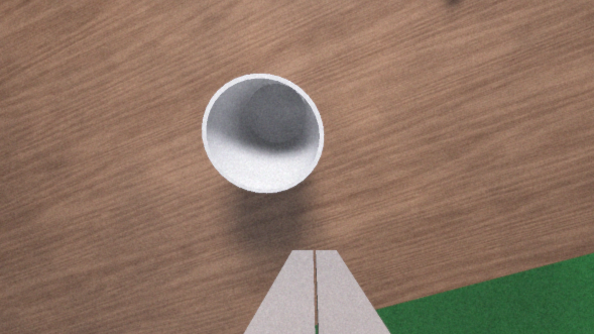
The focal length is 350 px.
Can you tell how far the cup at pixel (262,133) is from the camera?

331 mm.

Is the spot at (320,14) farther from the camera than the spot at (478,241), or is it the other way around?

The spot at (478,241).

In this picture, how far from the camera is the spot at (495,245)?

358 mm.

